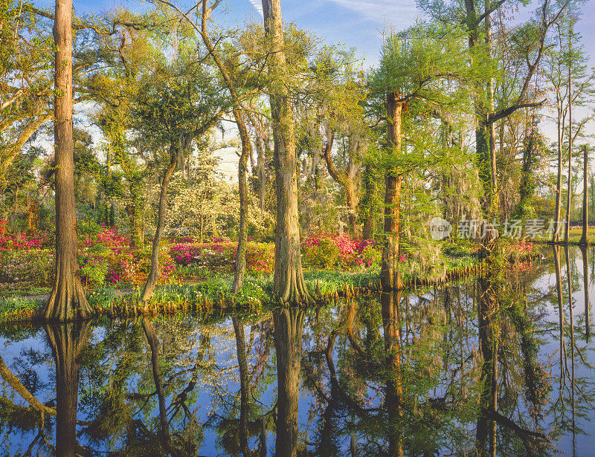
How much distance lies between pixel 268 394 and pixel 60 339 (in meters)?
4.24

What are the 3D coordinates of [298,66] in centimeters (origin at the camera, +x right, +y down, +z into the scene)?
(2, -341, 797)

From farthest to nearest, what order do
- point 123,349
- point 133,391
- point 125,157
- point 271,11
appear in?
point 125,157
point 271,11
point 123,349
point 133,391

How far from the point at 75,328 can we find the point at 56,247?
1896mm

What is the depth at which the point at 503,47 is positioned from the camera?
13.8 metres

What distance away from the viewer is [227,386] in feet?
14.8

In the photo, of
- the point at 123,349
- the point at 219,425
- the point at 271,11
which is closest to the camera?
the point at 219,425

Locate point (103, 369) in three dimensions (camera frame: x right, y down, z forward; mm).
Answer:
(-2556, 1857, 4984)

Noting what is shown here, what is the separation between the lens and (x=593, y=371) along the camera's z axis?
4621 mm

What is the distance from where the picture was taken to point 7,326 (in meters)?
7.39

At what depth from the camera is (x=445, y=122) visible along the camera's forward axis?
32.7 ft

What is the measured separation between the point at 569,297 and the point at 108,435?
33.3 ft

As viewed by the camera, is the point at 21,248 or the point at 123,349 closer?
the point at 123,349

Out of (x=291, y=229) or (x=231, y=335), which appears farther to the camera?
(x=291, y=229)

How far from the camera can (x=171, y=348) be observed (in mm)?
5809

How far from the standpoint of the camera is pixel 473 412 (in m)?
3.60

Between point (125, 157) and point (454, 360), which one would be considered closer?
point (454, 360)

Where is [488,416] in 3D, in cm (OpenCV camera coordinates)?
(176, 174, 350)

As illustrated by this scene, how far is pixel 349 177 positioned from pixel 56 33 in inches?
362

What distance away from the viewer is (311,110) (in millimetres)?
8078

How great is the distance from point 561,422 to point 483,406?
0.63 metres

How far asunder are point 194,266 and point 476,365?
10382 millimetres

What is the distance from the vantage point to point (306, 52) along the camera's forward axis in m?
8.22
